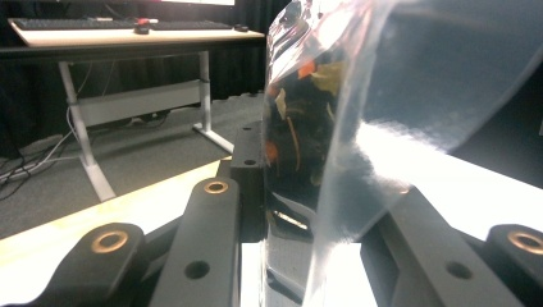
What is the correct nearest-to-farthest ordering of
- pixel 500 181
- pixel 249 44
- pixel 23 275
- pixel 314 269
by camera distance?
pixel 314 269, pixel 23 275, pixel 500 181, pixel 249 44

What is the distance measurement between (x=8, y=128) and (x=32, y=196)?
20.73 inches

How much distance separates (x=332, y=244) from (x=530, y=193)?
0.609 metres

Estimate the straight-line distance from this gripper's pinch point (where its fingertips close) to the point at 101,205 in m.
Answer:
0.388

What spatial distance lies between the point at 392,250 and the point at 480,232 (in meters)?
0.430

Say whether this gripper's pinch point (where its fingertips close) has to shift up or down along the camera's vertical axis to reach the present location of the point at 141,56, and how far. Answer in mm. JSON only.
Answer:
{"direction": "up", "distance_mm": 348}

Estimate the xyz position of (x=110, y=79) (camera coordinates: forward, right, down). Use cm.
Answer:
(170.5, -99.3, -45.7)

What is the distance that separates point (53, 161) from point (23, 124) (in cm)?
29.4

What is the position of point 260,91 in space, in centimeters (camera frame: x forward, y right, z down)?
(281.5, -11.1, -63.1)

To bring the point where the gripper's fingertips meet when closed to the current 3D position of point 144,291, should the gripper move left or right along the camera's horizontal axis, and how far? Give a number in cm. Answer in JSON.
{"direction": "left", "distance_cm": 3.2}

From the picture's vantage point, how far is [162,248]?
0.066m

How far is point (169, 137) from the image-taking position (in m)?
1.947

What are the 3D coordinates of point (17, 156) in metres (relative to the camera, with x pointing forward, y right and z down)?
(1.616, -1.490, 0.017)

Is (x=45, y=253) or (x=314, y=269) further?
(x=45, y=253)

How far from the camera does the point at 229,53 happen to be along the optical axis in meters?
2.373

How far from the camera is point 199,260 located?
5.4cm

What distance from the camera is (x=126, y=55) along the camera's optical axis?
96.3 centimetres

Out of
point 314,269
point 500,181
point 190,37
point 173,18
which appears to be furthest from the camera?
point 173,18

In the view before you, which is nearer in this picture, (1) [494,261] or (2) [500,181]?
(1) [494,261]

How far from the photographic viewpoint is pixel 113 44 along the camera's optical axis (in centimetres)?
92.5

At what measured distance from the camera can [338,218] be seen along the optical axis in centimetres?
6.8

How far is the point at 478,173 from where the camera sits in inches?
21.08

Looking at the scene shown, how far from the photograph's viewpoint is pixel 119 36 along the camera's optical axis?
3.471 ft

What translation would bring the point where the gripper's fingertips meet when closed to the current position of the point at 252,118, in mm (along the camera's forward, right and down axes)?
(2207, -160, -290)

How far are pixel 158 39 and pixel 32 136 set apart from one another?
1.252m

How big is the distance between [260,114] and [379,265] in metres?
2.363
